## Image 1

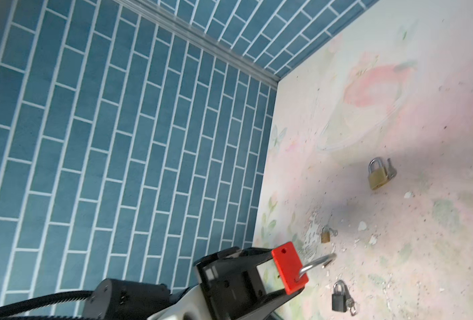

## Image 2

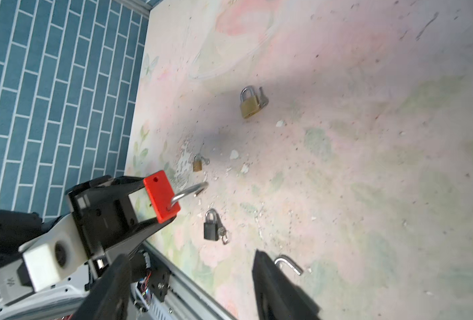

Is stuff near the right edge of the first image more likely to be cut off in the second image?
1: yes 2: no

2: no

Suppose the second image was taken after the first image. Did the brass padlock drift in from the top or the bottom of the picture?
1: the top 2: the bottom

2: the bottom

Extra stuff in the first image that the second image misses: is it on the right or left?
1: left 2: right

1: left

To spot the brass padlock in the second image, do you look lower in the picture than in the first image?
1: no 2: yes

1: no

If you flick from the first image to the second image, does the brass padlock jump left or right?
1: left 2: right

1: left

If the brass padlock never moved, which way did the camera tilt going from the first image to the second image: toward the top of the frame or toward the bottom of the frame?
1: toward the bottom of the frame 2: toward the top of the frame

1: toward the bottom of the frame

